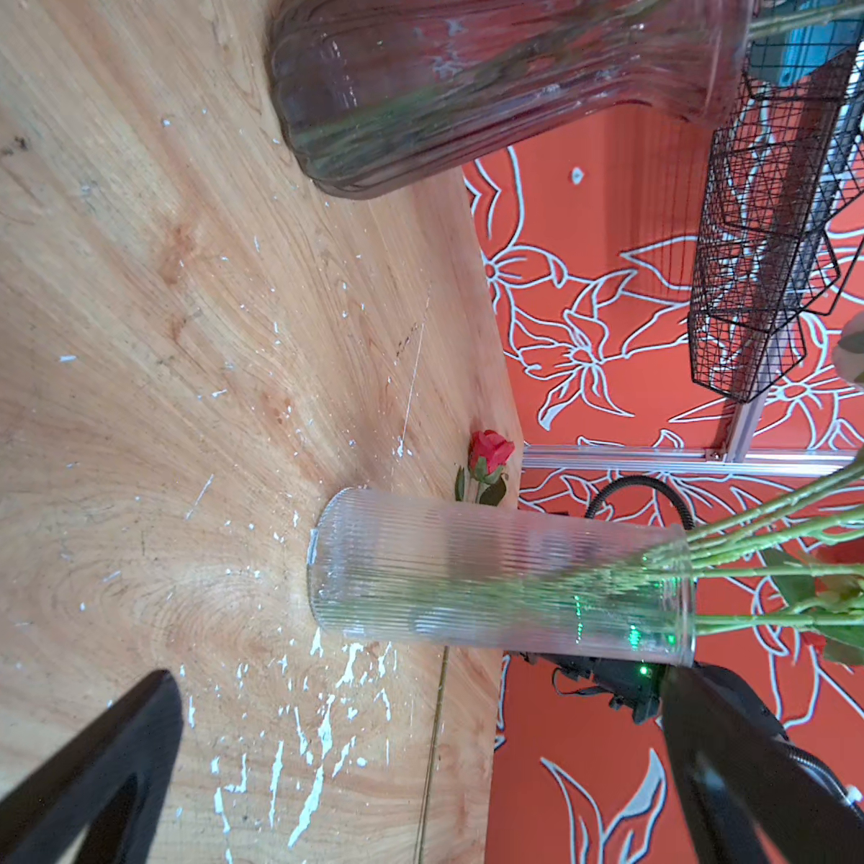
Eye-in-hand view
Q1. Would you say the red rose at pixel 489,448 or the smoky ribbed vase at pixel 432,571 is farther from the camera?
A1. red rose

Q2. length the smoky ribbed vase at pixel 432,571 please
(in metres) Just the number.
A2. 0.207

